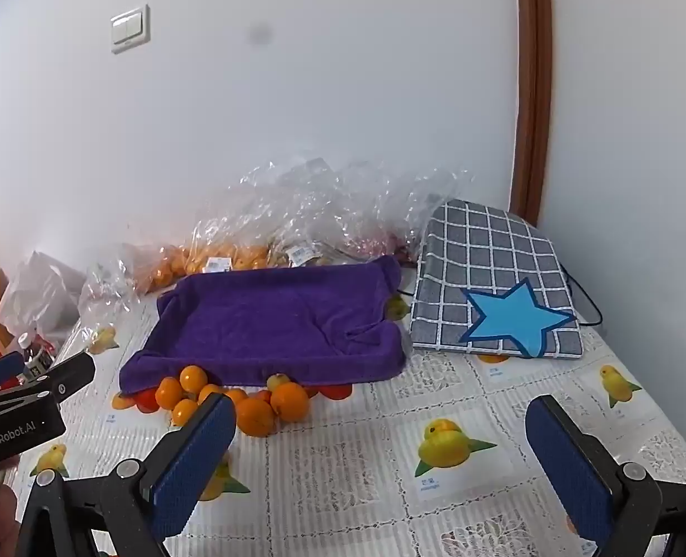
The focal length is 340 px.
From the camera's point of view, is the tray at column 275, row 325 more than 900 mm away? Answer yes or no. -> no
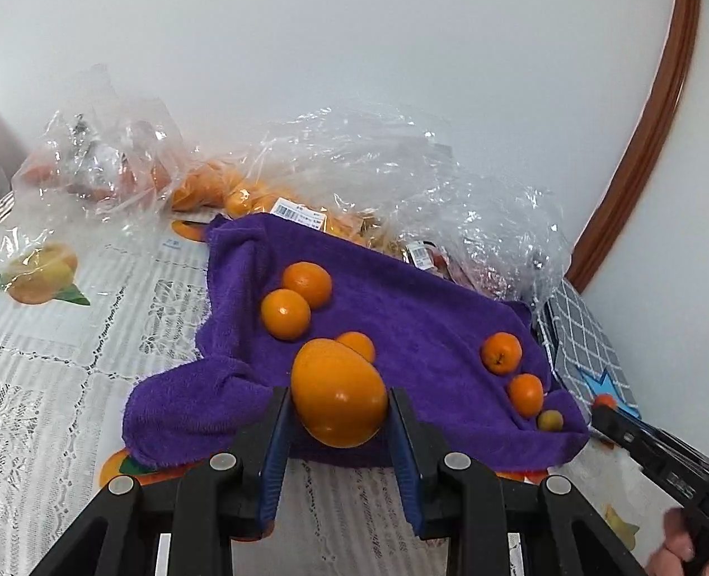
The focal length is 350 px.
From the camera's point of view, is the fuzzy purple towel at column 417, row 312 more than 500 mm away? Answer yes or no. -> no
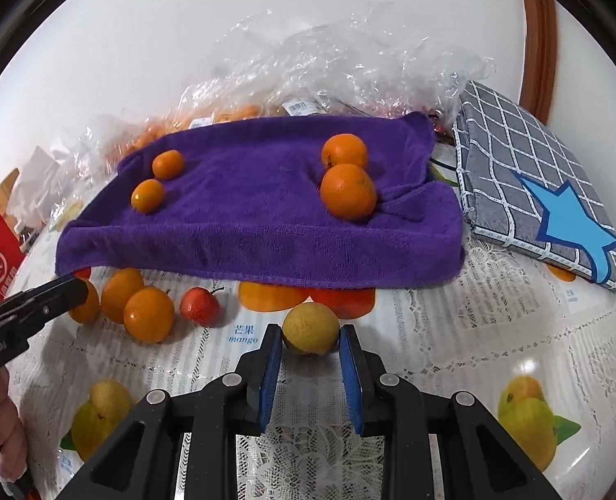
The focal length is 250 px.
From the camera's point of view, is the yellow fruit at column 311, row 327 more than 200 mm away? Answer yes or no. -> no
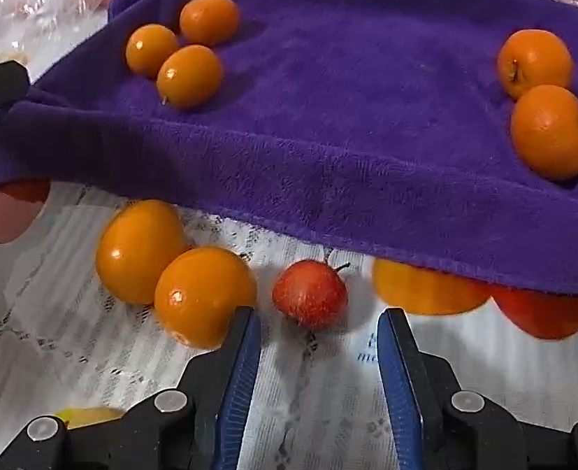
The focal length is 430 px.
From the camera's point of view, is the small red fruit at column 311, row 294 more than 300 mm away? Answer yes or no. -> no
